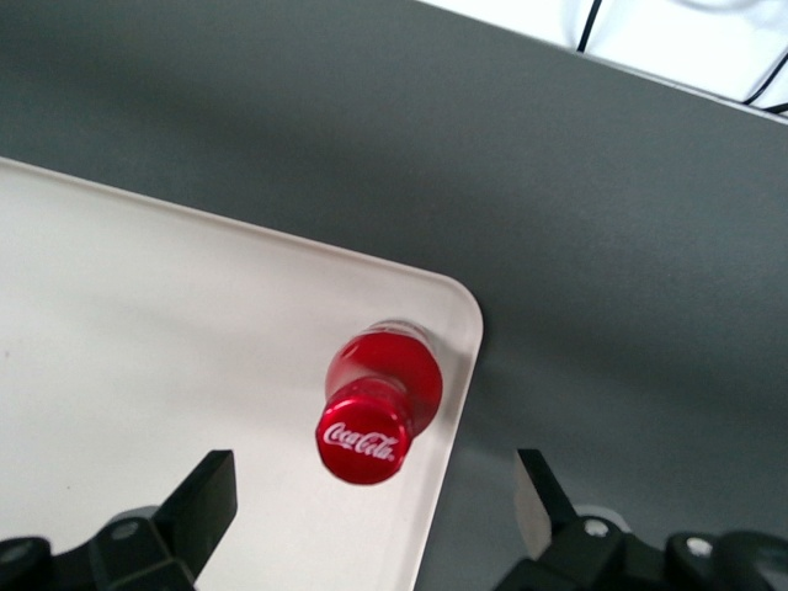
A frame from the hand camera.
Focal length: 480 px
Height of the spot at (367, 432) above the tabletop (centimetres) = 14.5
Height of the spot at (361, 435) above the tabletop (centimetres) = 14.5
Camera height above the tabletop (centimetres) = 32.0
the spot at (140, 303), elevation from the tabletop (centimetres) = 0.0
